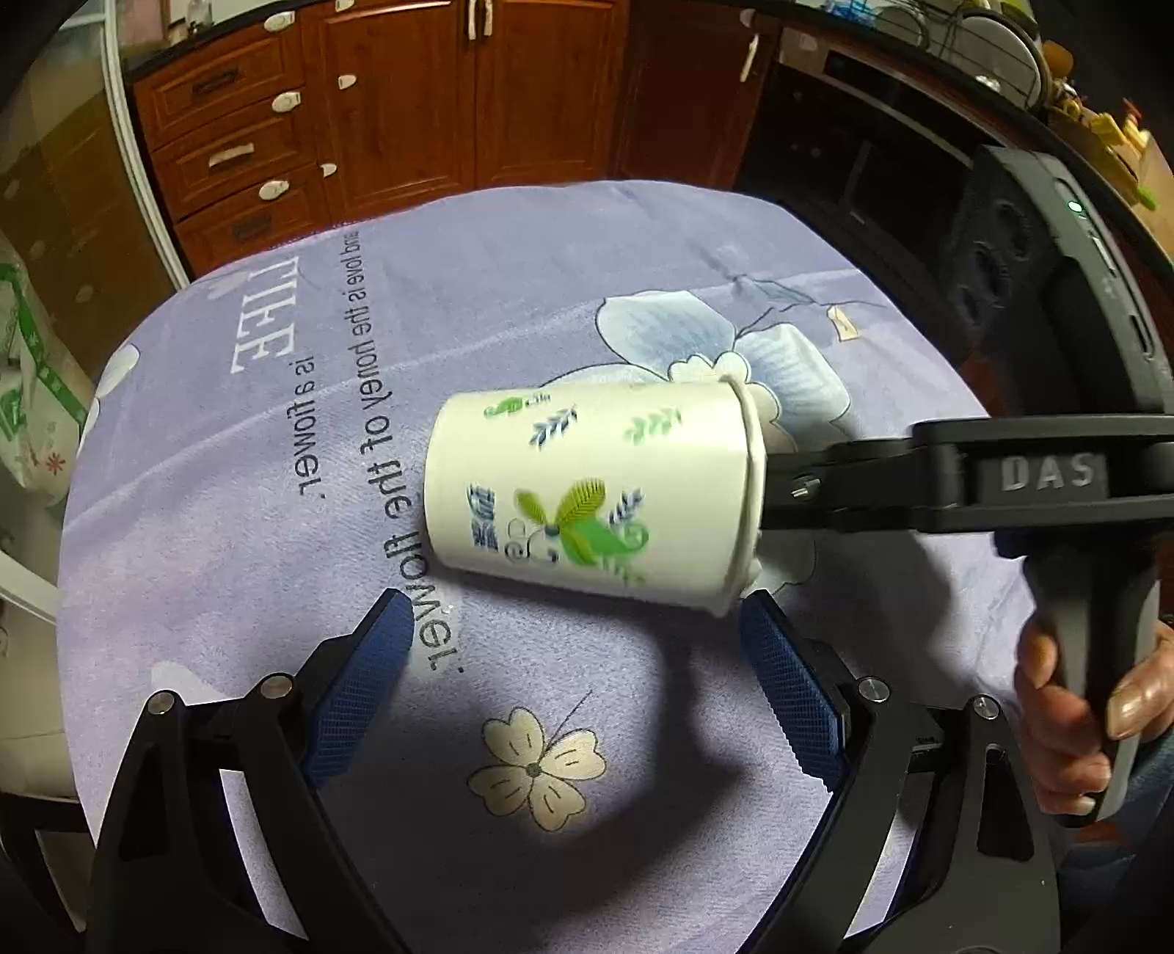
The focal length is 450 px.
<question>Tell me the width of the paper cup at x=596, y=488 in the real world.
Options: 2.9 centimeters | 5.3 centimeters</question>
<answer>5.3 centimeters</answer>
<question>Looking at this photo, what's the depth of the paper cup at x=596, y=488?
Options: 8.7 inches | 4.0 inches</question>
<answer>4.0 inches</answer>
